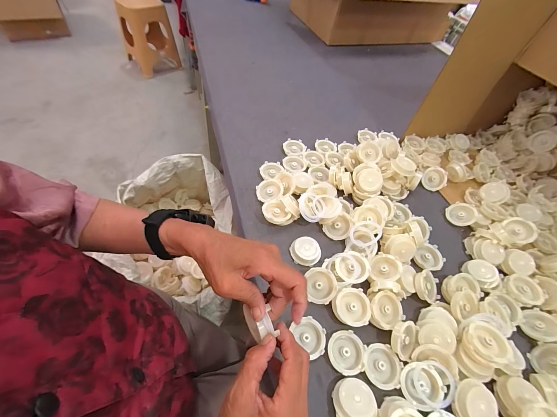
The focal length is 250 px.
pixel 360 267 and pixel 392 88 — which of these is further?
pixel 392 88

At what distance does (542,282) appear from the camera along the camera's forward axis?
475 millimetres

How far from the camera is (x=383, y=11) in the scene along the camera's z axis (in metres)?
1.035

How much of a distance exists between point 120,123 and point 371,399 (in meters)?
2.034

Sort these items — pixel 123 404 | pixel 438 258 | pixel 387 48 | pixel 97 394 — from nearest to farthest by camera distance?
pixel 97 394 < pixel 123 404 < pixel 438 258 < pixel 387 48

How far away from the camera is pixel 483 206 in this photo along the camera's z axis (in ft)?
1.899

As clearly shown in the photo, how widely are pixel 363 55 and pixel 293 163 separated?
83.0cm

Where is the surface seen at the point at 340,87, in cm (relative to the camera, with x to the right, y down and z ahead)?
(23.3, -45.2, 93.4)

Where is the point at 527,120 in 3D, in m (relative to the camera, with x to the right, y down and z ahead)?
(0.740, -0.261, 0.741)

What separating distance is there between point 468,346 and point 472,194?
0.406m

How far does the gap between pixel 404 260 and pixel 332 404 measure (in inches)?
10.65

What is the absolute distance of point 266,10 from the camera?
1305 mm

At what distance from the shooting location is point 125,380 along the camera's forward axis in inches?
9.12

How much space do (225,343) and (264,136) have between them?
19.99 inches

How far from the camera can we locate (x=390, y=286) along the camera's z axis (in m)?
0.410

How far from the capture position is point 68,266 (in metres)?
0.225

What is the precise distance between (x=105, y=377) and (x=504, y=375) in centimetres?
54.2

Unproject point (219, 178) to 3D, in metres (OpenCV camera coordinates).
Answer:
(-0.171, -0.088, 0.726)

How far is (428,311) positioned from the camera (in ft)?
1.402

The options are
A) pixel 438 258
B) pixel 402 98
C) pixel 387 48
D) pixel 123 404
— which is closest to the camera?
pixel 123 404

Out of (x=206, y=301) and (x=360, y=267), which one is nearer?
(x=360, y=267)

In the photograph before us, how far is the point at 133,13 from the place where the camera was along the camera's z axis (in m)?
1.835

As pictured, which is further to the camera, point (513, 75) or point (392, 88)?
point (392, 88)
